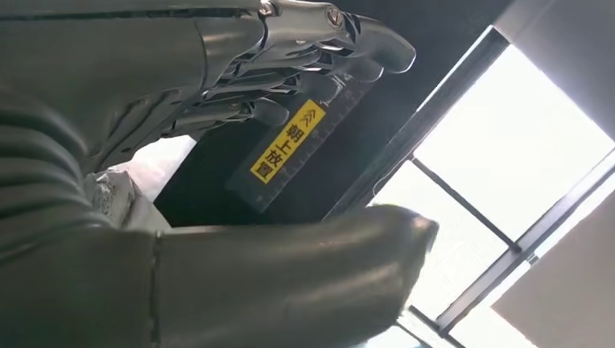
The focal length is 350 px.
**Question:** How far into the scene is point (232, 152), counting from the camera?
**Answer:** Approximately 13.8 inches.

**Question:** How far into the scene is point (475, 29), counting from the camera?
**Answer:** Approximately 11.9 inches.

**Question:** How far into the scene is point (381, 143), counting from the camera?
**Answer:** Approximately 13.2 inches.

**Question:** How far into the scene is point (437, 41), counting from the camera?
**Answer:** Approximately 12.1 inches.

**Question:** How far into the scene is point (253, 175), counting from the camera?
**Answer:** Approximately 13.9 inches.

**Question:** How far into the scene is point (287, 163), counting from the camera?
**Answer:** Approximately 13.6 inches.

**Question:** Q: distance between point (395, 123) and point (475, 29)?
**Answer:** Approximately 4.2 inches.

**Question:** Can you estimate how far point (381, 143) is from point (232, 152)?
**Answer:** Approximately 5.8 inches.

